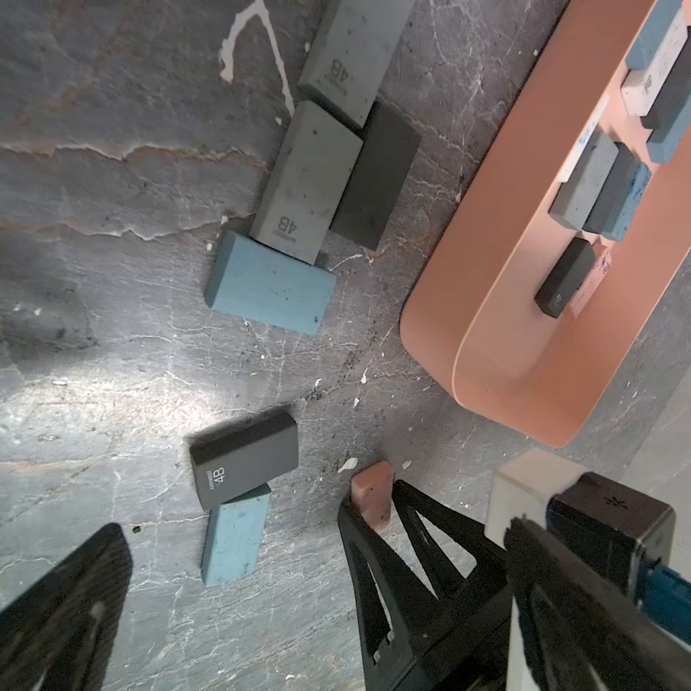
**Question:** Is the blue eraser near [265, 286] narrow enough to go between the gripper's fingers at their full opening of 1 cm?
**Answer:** no

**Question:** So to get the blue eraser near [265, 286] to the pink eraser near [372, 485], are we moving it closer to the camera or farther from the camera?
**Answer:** farther

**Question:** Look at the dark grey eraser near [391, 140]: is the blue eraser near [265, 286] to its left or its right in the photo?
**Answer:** left

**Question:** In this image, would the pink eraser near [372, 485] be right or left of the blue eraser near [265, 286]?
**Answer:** right

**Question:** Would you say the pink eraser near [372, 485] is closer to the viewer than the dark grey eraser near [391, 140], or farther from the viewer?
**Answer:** farther

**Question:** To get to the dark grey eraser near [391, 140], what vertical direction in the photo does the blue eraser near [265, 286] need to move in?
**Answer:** up

